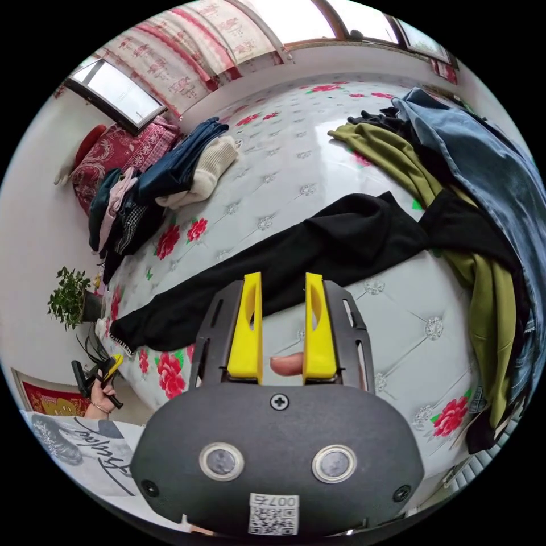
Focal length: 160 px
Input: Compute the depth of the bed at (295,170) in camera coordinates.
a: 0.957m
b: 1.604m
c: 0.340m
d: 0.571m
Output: c
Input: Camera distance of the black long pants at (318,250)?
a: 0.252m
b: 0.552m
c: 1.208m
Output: a
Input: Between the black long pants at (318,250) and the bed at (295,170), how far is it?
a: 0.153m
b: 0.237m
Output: b
